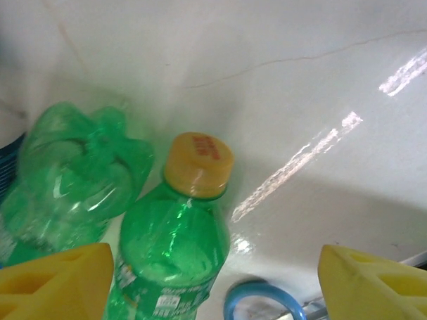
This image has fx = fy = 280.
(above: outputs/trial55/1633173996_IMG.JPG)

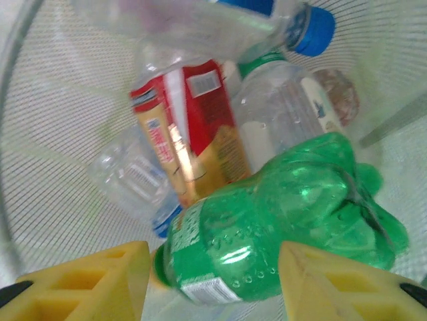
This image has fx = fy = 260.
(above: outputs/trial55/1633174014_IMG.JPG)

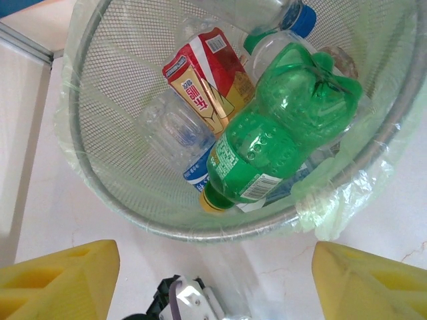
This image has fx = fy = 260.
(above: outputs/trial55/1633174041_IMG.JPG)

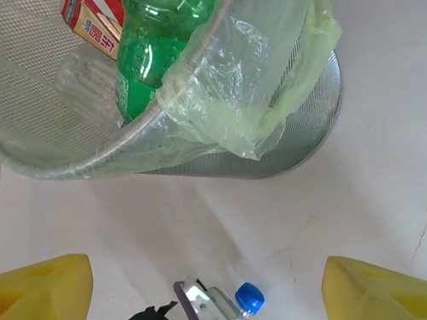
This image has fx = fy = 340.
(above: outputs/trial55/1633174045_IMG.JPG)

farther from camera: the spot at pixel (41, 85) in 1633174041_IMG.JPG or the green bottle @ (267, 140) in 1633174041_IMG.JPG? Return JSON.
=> {"estimate": "spot at pixel (41, 85) in 1633174041_IMG.JPG"}
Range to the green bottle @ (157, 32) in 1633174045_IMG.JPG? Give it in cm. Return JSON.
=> {"estimate_cm": 17.2}
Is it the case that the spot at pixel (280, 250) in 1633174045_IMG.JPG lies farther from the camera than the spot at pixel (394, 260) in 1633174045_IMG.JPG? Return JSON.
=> {"estimate": true}
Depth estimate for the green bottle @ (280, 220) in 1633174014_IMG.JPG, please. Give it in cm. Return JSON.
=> {"estimate_cm": 10.0}
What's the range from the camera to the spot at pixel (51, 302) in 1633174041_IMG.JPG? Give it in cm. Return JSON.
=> {"estimate_cm": 5.8}
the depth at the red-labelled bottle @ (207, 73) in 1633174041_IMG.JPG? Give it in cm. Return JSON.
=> {"estimate_cm": 21.4}
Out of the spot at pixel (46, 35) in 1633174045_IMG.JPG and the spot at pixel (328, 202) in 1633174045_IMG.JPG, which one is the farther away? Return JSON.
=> {"estimate": "spot at pixel (328, 202) in 1633174045_IMG.JPG"}
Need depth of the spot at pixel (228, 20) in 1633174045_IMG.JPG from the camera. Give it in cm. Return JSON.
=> {"estimate_cm": 13.6}
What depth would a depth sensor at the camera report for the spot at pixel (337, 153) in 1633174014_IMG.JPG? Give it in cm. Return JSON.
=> {"estimate_cm": 11.0}
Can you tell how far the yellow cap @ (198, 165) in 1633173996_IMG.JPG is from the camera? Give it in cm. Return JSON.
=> {"estimate_cm": 11.6}
